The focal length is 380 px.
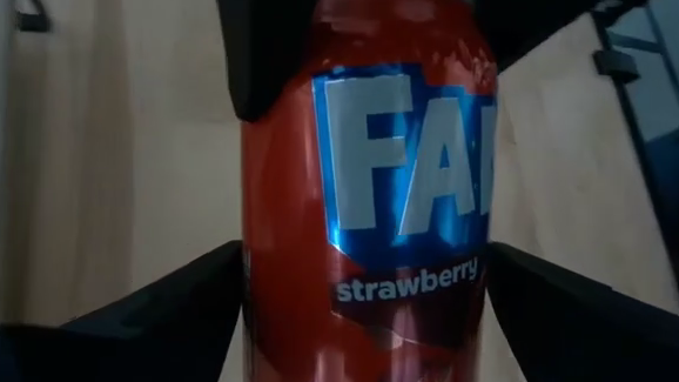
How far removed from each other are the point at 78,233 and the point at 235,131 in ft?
0.357

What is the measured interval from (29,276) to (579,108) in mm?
467

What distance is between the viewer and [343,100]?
0.069 m

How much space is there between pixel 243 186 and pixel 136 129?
0.185m

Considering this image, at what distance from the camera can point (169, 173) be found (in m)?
0.235

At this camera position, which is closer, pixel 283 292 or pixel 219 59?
pixel 283 292

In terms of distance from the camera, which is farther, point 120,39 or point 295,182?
point 120,39

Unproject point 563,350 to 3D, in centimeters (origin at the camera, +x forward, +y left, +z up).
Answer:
(7.7, -4.6, -3.3)

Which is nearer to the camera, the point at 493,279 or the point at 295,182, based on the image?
the point at 295,182

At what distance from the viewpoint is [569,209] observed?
0.339m

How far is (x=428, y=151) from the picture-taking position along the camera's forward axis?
71mm

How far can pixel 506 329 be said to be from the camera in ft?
0.317

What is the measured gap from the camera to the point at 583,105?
1.278 feet

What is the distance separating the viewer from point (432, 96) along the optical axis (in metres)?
0.070

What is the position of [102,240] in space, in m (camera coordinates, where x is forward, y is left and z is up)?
(0.212, 0.133, -0.028)

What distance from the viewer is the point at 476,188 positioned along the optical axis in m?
0.075
